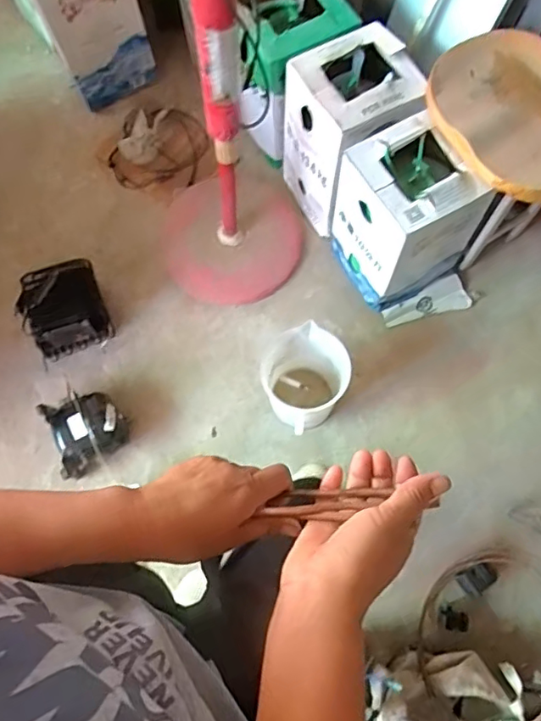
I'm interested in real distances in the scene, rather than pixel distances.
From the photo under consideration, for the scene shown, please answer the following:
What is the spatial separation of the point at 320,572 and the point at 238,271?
49.40 inches

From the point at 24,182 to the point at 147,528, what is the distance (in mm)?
1628

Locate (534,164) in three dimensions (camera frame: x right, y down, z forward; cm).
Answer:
(53.7, -39.9, 112.0)

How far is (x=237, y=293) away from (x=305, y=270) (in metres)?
0.197

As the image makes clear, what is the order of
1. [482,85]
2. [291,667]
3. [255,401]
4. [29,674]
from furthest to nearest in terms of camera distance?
[255,401] → [482,85] → [291,667] → [29,674]

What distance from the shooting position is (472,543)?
1.280 meters

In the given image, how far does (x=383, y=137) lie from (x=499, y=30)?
346mm

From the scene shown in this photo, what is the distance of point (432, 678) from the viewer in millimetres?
1131

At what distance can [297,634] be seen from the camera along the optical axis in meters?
0.333

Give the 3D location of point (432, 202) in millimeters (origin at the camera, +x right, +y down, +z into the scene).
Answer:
(334, -325, 1134)

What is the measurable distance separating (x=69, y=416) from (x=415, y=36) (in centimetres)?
127.1

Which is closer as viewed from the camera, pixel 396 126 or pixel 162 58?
pixel 396 126

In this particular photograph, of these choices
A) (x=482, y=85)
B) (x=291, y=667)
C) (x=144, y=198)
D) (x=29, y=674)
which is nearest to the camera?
(x=29, y=674)

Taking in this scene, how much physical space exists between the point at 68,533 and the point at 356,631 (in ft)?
0.660

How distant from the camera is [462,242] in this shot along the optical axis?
1.311 meters

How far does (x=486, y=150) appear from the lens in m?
1.141

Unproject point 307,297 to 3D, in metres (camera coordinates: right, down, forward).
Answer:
(0.101, -0.174, 1.514)

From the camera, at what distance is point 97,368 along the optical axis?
58.34 inches

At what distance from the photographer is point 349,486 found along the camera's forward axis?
1.438 feet

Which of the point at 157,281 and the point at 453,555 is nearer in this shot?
the point at 453,555

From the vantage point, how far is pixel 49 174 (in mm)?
1699

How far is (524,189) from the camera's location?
1111 millimetres

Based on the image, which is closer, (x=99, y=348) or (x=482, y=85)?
(x=482, y=85)
